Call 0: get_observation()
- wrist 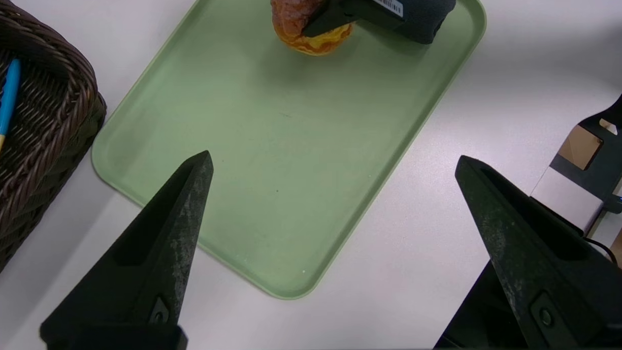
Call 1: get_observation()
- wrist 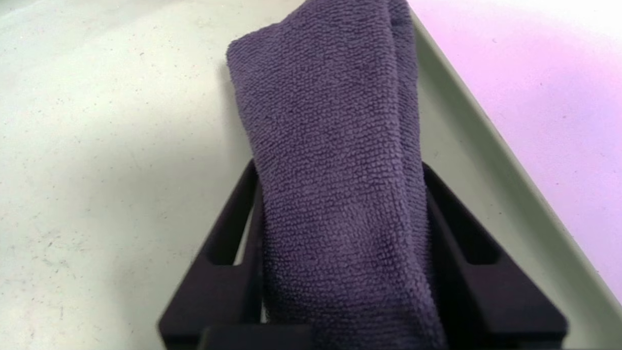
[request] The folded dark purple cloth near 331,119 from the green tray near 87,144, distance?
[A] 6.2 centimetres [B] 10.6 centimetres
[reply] B
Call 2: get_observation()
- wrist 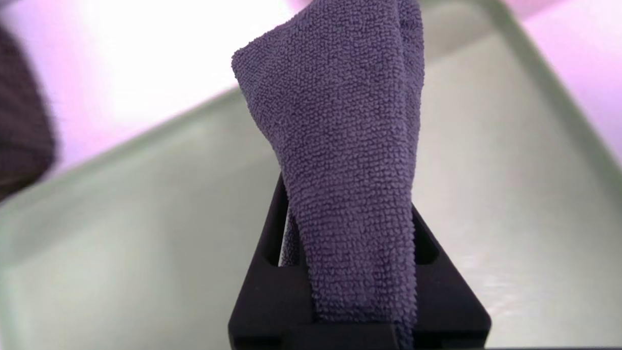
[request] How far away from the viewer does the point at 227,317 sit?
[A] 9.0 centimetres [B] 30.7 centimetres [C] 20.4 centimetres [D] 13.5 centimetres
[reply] C
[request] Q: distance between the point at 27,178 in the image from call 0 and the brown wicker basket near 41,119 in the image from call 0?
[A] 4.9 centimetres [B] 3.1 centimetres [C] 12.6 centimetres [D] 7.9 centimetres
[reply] C
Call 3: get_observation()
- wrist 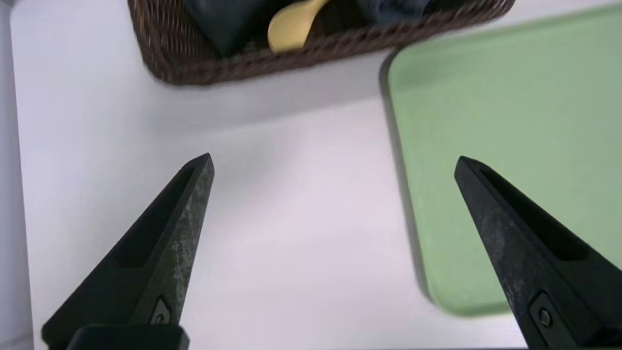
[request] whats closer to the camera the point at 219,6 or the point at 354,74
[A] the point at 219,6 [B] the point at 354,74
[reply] A
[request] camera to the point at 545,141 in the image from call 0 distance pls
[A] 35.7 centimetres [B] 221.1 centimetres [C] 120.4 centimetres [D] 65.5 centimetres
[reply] A
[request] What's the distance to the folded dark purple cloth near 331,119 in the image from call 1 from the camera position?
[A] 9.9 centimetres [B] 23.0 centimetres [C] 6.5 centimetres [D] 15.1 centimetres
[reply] A
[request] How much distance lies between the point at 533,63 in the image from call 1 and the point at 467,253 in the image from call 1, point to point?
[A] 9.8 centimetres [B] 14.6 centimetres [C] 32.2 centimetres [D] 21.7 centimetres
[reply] A
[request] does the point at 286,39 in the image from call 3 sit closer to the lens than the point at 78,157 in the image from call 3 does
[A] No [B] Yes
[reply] B
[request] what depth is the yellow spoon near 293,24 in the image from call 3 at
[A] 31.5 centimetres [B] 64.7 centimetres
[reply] A
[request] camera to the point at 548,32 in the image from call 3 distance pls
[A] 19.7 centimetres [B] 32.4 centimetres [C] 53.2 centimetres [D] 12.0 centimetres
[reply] B
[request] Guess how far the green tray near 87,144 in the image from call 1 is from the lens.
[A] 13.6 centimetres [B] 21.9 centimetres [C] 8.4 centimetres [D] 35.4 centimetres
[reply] A
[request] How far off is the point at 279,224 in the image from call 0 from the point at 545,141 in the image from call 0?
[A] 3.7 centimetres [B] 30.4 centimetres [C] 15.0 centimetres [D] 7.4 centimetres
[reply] B
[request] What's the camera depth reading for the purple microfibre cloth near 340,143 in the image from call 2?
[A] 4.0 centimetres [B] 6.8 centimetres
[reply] B
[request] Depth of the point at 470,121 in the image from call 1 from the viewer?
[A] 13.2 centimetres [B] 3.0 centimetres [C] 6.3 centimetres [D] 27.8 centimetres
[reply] A
